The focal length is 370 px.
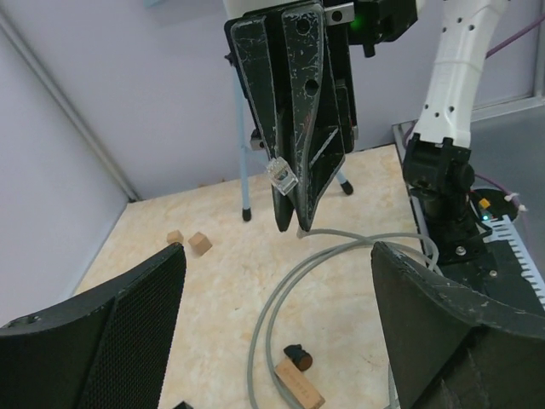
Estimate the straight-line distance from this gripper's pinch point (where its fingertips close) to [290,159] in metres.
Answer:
0.077

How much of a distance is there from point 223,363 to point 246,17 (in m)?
0.475

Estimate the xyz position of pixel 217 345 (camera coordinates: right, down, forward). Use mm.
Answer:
(-84, 217, 565)

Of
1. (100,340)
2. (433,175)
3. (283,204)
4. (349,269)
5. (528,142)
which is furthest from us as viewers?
(528,142)

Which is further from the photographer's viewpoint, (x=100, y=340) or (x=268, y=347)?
(x=268, y=347)

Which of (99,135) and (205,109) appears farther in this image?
(99,135)

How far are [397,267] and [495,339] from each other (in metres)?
0.053

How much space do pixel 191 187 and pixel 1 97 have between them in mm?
465

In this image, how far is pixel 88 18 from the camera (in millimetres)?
751

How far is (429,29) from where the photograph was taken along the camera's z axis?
0.705m

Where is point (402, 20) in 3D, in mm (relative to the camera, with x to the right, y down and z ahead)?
(111, -158, 312)

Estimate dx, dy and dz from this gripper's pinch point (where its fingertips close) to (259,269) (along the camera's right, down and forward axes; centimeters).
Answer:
(-2.6, 9.6, 50.5)

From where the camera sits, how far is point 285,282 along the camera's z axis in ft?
2.003

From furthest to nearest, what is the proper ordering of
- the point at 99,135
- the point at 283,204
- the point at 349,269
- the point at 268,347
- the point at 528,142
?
the point at 99,135 → the point at 528,142 → the point at 349,269 → the point at 268,347 → the point at 283,204

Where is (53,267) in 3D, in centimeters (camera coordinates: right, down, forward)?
(-47.1, 13.6, 79.2)

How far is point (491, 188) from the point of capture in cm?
60.6

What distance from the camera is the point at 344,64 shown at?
23.4cm

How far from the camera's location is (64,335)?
6.5cm

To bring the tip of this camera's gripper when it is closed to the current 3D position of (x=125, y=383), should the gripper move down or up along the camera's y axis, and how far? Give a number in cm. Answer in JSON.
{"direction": "down", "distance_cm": 2.5}

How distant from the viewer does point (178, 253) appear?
0.458ft

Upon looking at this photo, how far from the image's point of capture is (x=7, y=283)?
27.29 inches

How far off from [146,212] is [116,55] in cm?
37.1

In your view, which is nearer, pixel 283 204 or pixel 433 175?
pixel 283 204

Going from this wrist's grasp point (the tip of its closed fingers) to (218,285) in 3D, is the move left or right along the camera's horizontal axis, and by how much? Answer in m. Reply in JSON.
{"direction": "left", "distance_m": 0.099}

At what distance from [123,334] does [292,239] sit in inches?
23.56

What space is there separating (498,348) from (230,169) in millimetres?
933

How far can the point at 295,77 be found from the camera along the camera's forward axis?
20.8 centimetres
